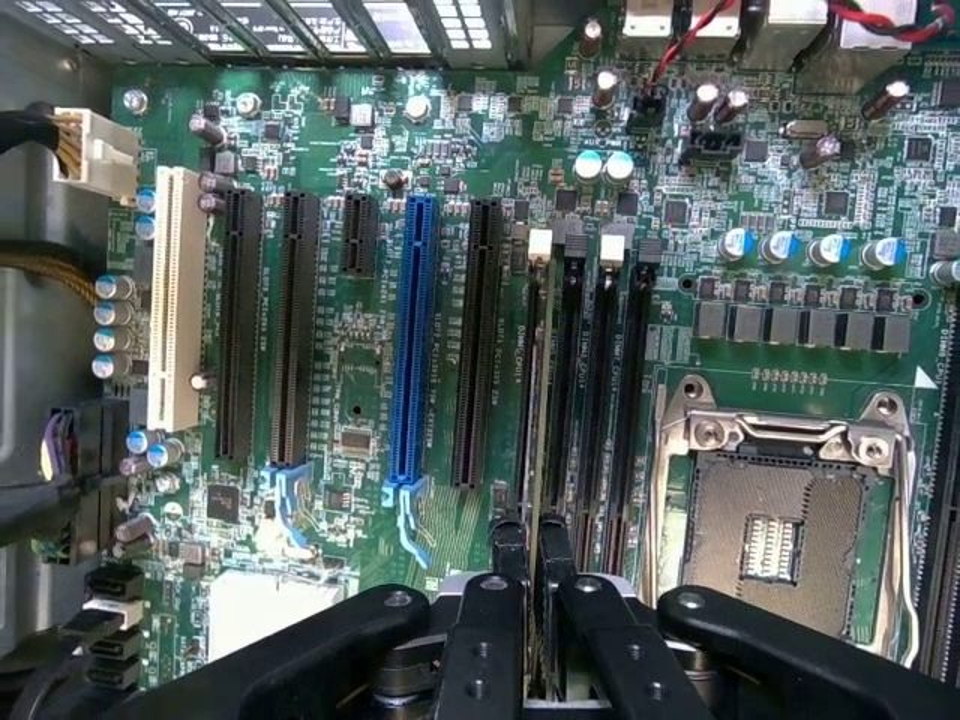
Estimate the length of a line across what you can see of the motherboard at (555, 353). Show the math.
Actual size ≈ 27.0 cm
Opposite edges: (112, 369), (950, 340)
Size in the image = √((950 − 112)² + (369 − 340)²) = 839 px
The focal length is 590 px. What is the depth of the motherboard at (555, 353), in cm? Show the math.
Distance = focal length × actual size ÷ size in the image = 590 × 27.0 ÷ 839 = 19.0 cm
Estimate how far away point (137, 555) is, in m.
0.21
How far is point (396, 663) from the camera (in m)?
0.10
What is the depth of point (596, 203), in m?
0.18
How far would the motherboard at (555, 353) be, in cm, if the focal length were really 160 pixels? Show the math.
Distance = focal length × actual size ÷ size in the image = 160 × 27.0 ÷ 839 = 5.1 cm
